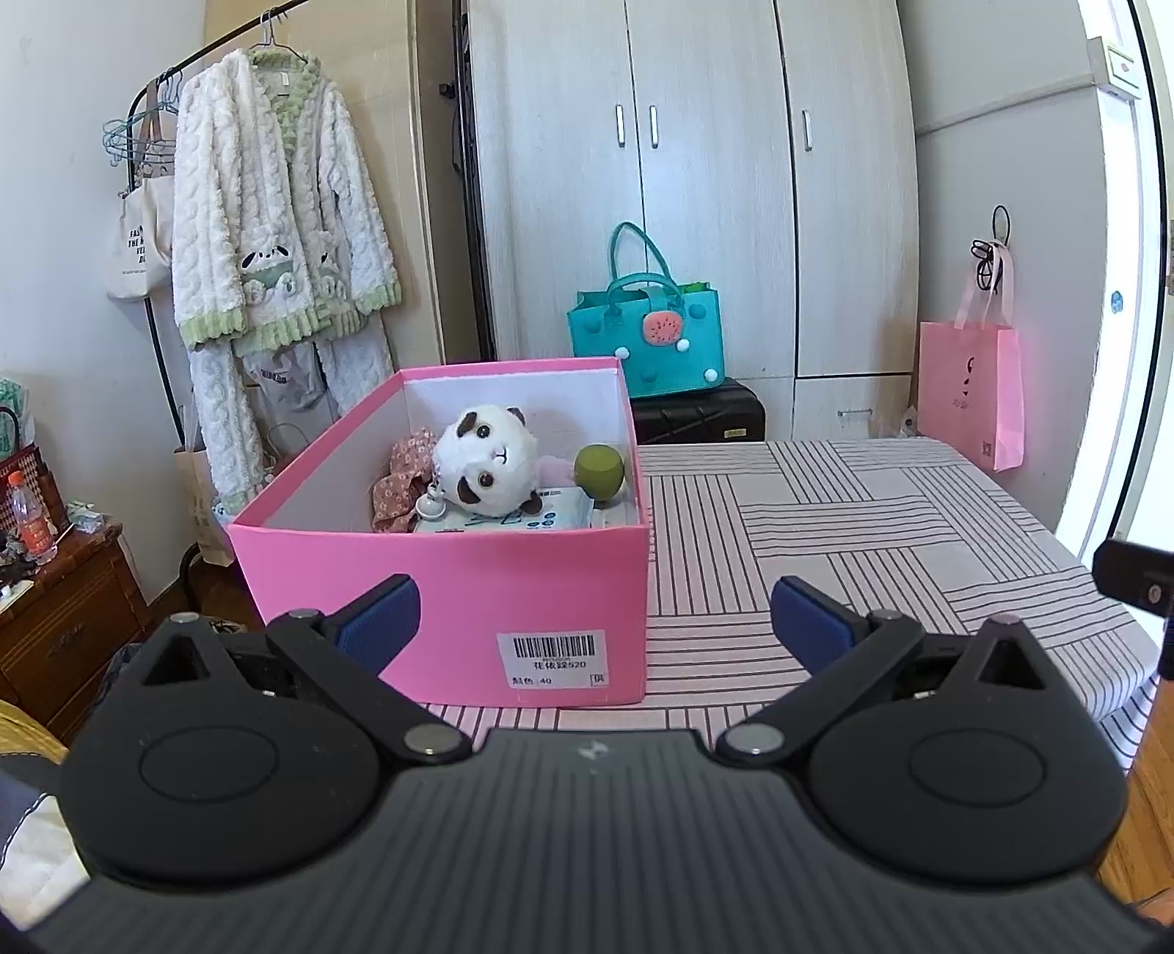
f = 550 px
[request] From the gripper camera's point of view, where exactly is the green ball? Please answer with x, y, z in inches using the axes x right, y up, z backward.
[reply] 0.2, -0.4, -16.8
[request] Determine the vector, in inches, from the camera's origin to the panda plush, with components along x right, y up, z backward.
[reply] -2.6, -0.1, -13.7
